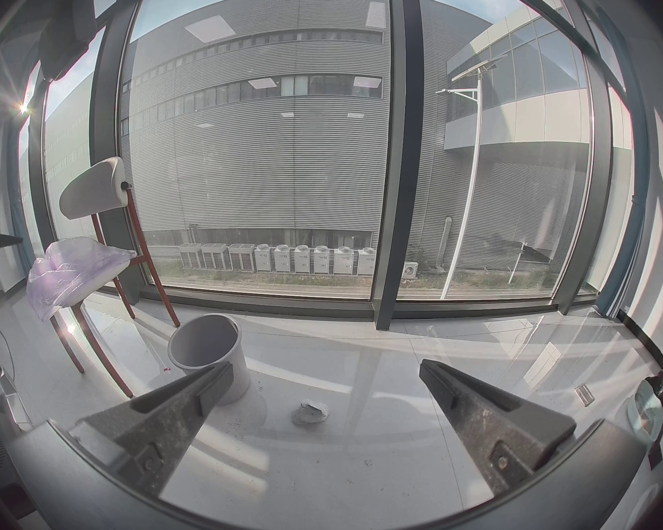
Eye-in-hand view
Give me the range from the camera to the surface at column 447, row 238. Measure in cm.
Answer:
About 85.9 centimeters.
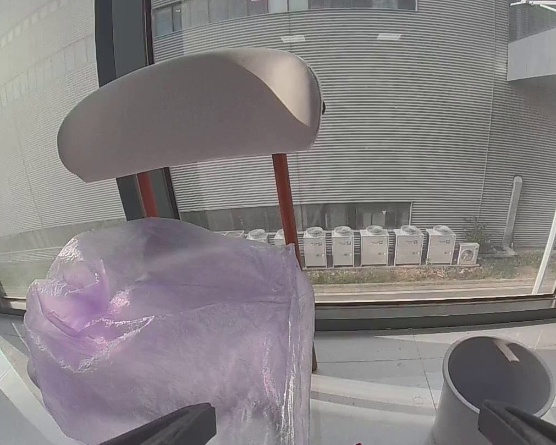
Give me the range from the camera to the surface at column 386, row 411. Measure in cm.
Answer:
About 57.0 centimeters.
